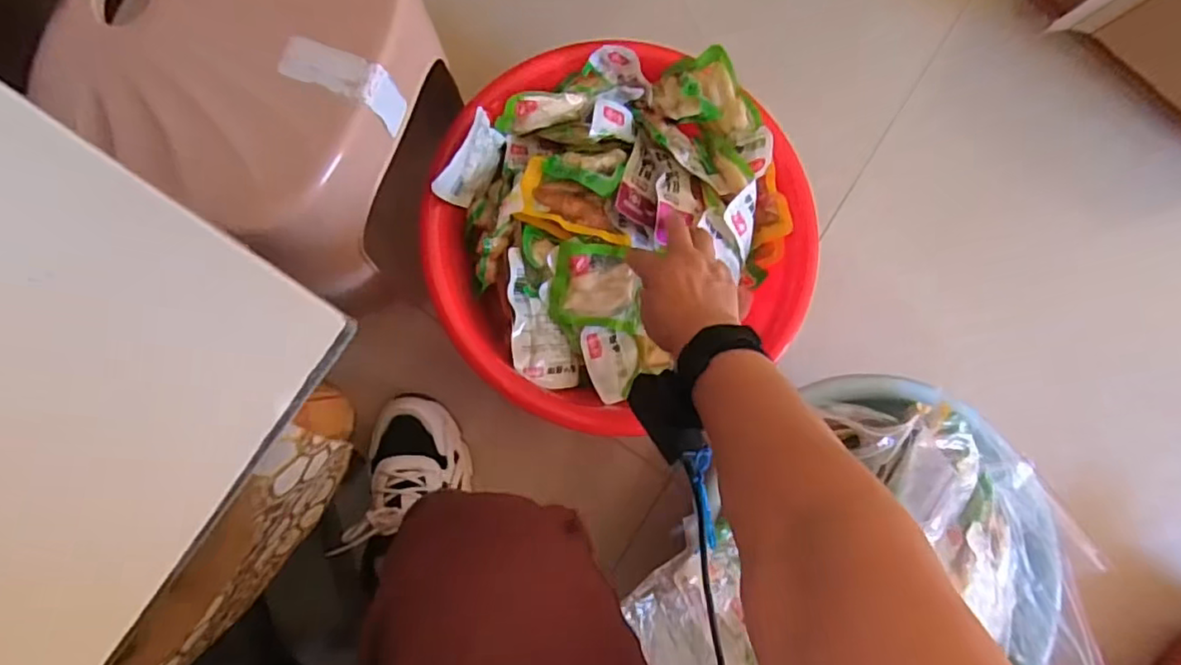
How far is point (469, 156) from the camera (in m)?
0.565
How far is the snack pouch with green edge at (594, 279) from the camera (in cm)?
58.7
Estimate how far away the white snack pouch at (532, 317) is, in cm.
59.9
